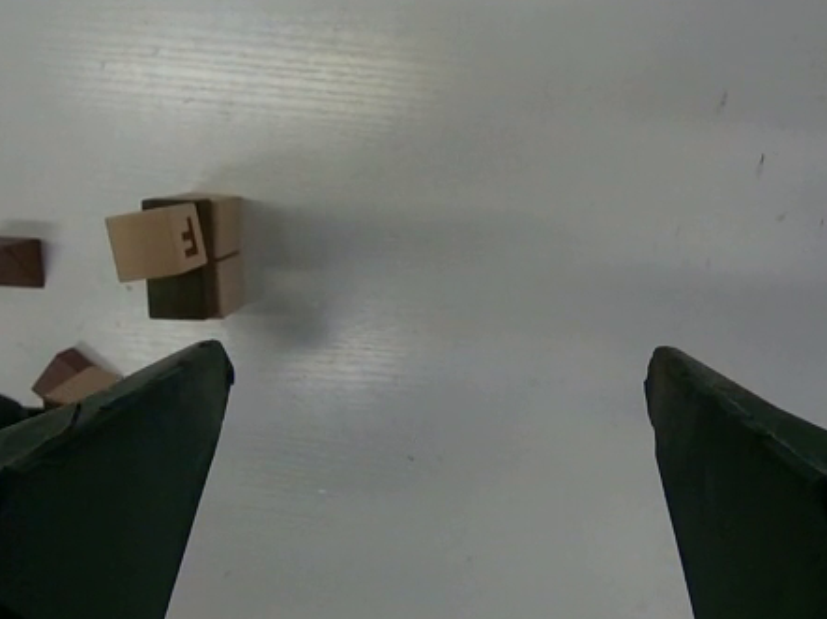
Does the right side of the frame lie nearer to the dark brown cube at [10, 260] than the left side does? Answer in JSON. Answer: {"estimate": "no"}
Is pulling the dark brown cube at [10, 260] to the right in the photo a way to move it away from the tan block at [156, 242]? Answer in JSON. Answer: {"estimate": "no"}
